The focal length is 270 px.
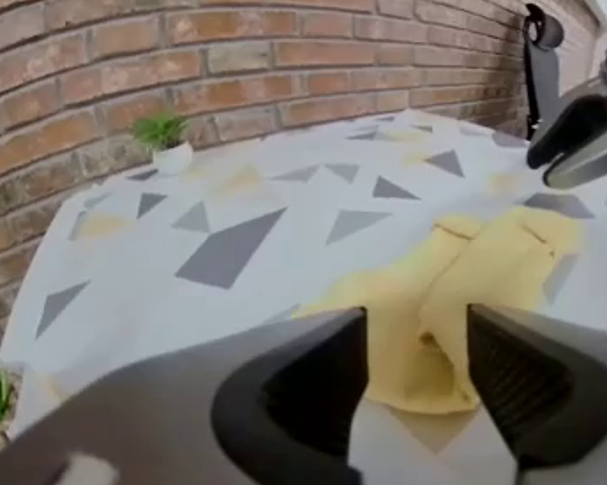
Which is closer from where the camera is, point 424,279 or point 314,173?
point 424,279

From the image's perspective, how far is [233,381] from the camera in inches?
2.78

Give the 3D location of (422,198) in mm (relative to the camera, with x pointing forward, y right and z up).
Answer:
(275, 132, 47)

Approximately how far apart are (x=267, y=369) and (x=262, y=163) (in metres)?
0.38

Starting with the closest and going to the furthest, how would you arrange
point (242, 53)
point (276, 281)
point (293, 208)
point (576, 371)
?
1. point (576, 371)
2. point (276, 281)
3. point (293, 208)
4. point (242, 53)

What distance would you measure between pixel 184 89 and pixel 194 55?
0.06 metres

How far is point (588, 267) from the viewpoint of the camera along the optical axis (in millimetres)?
143

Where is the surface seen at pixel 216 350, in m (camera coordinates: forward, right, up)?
(0.086, -0.028, -0.033)

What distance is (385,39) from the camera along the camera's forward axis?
476mm

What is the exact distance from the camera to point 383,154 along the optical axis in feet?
1.28

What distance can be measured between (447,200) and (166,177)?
0.41 metres

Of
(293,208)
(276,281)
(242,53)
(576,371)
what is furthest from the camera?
(242,53)

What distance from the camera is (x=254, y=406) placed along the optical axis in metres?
0.06

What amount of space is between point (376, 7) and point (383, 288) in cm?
59.7

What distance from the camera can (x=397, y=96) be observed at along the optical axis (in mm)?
577

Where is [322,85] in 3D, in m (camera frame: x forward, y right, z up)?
(0.497, 0.020, 0.321)

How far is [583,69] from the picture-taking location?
99.2cm

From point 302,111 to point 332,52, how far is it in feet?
0.47

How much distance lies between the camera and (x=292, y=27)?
41.0 cm

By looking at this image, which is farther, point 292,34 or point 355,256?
point 292,34

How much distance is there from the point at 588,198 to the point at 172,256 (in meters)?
0.48

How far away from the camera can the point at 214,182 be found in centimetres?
38.1
